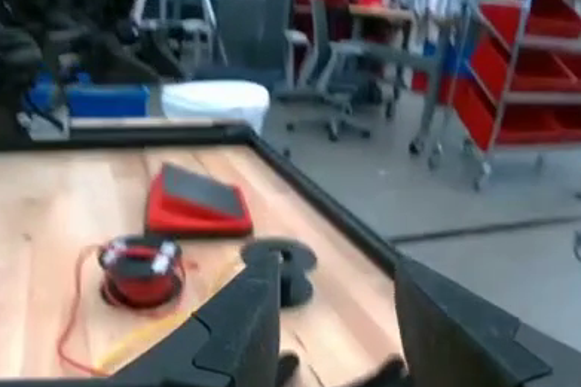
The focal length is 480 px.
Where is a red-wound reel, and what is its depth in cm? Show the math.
Pixel: (140, 270)
Edge pixels: (104, 272), (182, 272)
Size in pixels = 182 - 104 = 78 px
Real size ~ 6.0 cm
Depth = focal length * real size / size in pixels = 480 * 6.0 / 78 = 36.9 cm
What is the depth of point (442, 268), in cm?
202.3
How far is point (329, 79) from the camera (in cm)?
365.1
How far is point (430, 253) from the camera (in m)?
2.140
